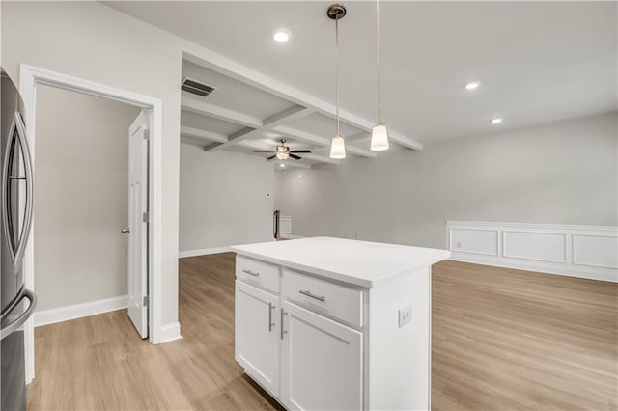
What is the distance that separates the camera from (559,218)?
442 centimetres

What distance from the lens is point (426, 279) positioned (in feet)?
4.53

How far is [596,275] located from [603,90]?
2.90m

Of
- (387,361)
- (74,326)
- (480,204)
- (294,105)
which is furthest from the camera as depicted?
(480,204)

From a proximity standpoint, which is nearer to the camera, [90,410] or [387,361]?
[387,361]

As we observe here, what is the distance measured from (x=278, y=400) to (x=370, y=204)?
628 centimetres

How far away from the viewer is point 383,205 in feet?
22.8

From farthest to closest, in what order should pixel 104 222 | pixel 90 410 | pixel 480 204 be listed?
pixel 480 204 > pixel 104 222 > pixel 90 410

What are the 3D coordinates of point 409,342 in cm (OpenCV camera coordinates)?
(50, 68, 125)

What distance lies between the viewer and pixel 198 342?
2.19 m

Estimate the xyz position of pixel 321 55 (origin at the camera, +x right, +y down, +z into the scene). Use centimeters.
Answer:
(12, -152, 254)

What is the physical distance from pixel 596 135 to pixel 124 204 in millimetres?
7058

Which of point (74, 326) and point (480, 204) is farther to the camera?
point (480, 204)

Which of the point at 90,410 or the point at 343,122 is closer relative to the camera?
the point at 90,410

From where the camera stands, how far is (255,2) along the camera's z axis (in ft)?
6.19

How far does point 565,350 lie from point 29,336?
13.1ft

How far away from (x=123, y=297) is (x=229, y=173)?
4282mm

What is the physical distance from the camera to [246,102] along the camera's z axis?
372cm

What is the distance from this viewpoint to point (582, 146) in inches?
166

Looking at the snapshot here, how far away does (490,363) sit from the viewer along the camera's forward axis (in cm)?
192

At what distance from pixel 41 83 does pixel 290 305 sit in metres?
2.23

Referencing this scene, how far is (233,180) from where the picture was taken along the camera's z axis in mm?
6789

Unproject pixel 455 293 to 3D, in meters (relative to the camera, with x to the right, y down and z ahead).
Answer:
(2.01, 1.22, 3.46)
